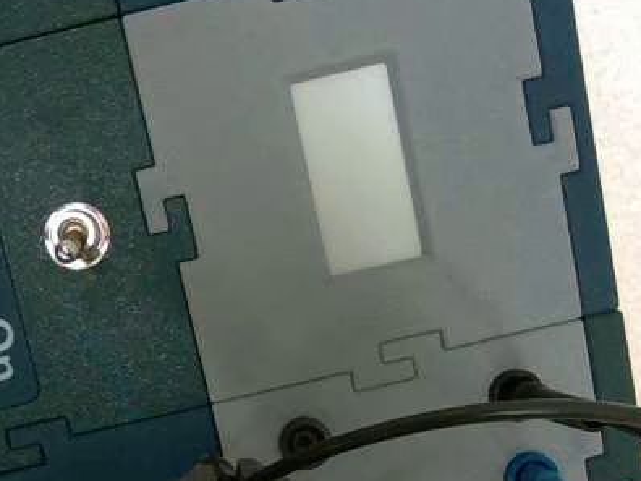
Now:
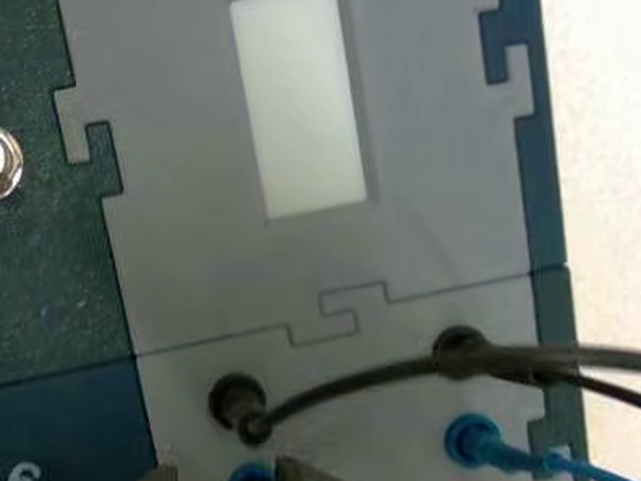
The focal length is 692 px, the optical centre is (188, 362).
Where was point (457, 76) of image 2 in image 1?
[503, 139]
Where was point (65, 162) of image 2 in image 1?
[147, 233]
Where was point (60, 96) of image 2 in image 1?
[141, 175]
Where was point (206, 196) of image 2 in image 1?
[272, 258]
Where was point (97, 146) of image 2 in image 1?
[175, 217]
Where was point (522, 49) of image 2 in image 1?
[566, 111]
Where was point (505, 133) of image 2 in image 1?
[552, 188]
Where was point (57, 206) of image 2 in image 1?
[140, 271]
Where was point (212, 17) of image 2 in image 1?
[274, 97]
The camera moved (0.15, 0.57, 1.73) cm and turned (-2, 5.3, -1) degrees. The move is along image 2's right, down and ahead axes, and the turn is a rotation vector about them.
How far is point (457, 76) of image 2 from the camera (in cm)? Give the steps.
Same point in image 1: (503, 139)
Lens distortion: small
Corrected for the turn = (503, 139) rotated by (2, -5.3, 1) degrees = (436, 126)
Parallax in y = 126 − 76 = 50 px
Pixels from centre = 126 − 362 = -236 px
Depth = (focal length × move down − pixels from centre × move ahead) ÷ parallax = (692 × 0.57 − (-236) × 1.73) ÷ 50 = (394.44 − (-408.28)) ÷ 50 = 802.72 ÷ 50 = 16.1 cm
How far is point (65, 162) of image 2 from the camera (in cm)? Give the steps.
Same point in image 1: (147, 233)
Lens distortion: small
Corrected for the turn = (147, 233) rotated by (2, -5.3, 1) degrees = (84, 205)
Parallax in y = 205 − 162 = 43 px
Pixels from centre = 205 − 362 = -157 px
Depth = (focal length × move down − pixels from centre × move ahead) ÷ parallax = (692 × 0.57 − (-157) × 1.73) ÷ 43 = (394.44 − (-271.61)) ÷ 43 = 666.05 ÷ 43 = 15.5 cm
